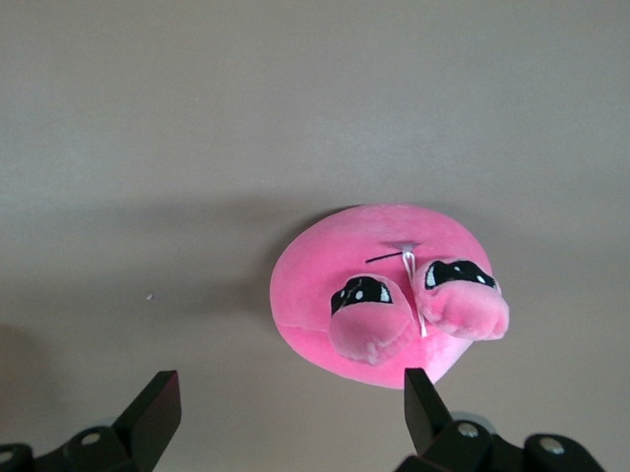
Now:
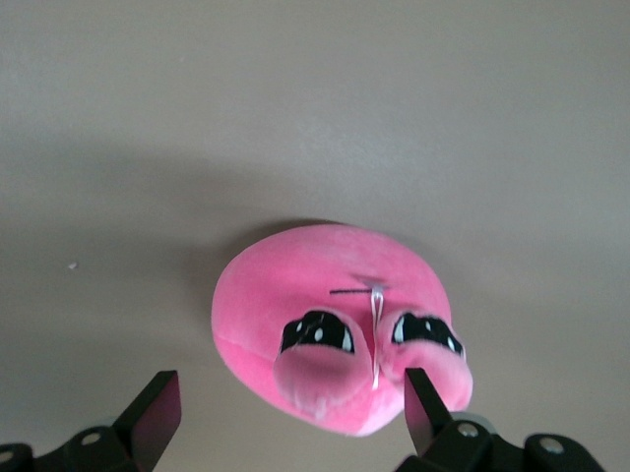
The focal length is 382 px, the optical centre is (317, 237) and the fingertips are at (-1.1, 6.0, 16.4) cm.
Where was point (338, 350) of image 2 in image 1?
[377, 303]
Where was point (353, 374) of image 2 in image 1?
[394, 319]
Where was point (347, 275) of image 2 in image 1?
[378, 244]
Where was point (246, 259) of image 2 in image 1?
[289, 253]
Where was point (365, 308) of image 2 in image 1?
[400, 268]
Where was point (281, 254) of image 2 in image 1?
[316, 241]
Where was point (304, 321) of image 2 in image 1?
[346, 288]
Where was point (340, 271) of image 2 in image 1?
[371, 243]
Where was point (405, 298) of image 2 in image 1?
[435, 252]
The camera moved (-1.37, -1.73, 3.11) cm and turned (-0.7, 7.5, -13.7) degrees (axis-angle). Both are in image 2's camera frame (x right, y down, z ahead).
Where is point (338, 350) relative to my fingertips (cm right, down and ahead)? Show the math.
Same point in image 1: (377, 303)
Lens distortion: small
With the camera's turn undone = (377, 303) rotated by (0.7, -7.5, 13.7) degrees = (310, 304)
Disparity in y = 304 - 350 = -46 px
Pixels from centre = 304 - 237 = 67 px
Depth = (focal length * move down - pixels from centre * move ahead) / disparity = (382 * (-1.73) - 67 * 3.11) / (-46) = (-660.86 - 208.37) / (-46) = -869.23 / (-46) = 18.9 cm
Right of the camera = (x - centre x) * depth / focal length = (338 - 317) * 18.9 / 382 = 1.0 cm
Down from the camera = (y - centre y) * depth / focal length = (350 - 237) * 18.9 / 382 = 5.6 cm
Offset = (right, down, depth) - fingertips = (1.0, 5.6, 18.9) - (-1.1, 6.0, 16.4) = (2.1, -0.4, 2.5) cm
Would closing now pinch that exact spot? no
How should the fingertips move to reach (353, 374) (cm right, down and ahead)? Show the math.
Same point in image 1: (394, 319)
Lens distortion: small
With the camera's turn undone = (394, 319) rotated by (0.7, -7.5, 13.7) degrees = (323, 323)
Disparity in y = 323 - 374 = -51 px
Pixels from centre = 323 - 237 = 86 px
Depth = (focal length * move down - pixels from centre * move ahead) / disparity = (382 * (-1.73) - 86 * 3.11) / (-51) = (-660.86 - 267.46) / (-51) = -928.32 / (-51) = 18.2 cm
Right of the camera = (x - centre x) * depth / focal length = (353 - 317) * 18.2 / 382 = 1.7 cm
Down from the camera = (y - centre y) * depth / focal length = (374 - 237) * 18.2 / 382 = 6.5 cm
Offset = (right, down, depth) - fingertips = (1.7, 6.5, 18.2) - (-1.1, 6.0, 16.4) = (2.8, 0.5, 1.8) cm
Would closing now pinch that exact spot? no
